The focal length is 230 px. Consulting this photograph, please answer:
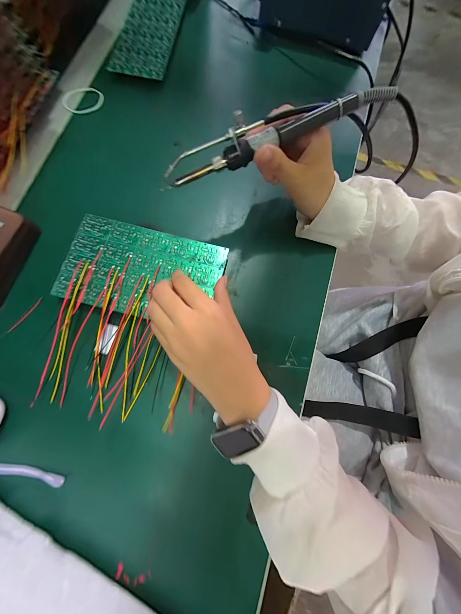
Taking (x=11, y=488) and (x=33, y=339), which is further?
(x=33, y=339)

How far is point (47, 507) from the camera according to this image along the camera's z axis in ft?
0.703

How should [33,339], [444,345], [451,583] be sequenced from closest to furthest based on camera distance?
[451,583] → [444,345] → [33,339]

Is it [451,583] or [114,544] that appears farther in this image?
[114,544]

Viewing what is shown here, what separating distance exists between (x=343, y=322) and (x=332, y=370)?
77 mm

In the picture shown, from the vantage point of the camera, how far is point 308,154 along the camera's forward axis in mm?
216

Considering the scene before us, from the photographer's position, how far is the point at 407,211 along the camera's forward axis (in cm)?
25.3

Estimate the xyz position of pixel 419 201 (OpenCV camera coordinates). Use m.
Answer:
(0.213, -0.119, 0.258)

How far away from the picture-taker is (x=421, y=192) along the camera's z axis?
3.569 ft

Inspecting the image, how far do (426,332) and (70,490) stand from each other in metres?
0.405

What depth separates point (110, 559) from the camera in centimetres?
21.2

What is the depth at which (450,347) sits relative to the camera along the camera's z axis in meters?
0.238

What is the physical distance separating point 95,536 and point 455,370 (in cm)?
38.8

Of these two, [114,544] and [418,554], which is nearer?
[418,554]

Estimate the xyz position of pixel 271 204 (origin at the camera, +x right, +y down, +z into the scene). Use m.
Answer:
(0.053, -0.133, 0.297)

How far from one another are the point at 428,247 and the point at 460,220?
3.9 centimetres

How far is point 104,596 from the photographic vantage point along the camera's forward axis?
186mm

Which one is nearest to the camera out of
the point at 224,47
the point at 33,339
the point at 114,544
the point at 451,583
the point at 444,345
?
the point at 451,583

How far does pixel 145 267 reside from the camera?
0.260 meters

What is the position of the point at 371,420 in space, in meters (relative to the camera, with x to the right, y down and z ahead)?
(0.175, 0.140, 0.283)

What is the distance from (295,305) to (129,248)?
0.673 ft

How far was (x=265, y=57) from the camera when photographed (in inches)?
13.57

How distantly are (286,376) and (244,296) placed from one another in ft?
0.338
